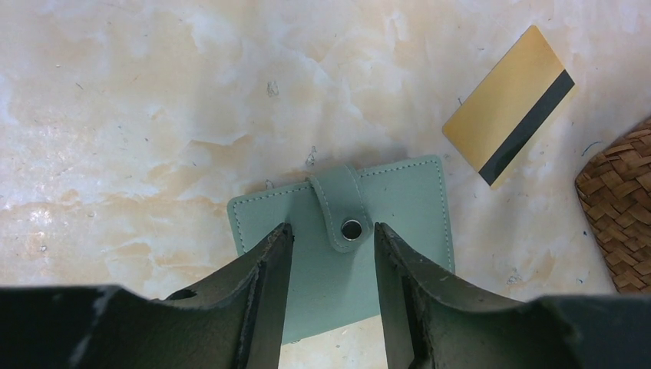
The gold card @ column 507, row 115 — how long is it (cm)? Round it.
Around 9 centimetres, longest side.
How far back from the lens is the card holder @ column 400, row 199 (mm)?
Around 163 millimetres.
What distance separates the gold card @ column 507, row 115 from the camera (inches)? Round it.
Maybe 8 inches.
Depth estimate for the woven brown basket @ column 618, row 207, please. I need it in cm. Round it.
About 19 centimetres.
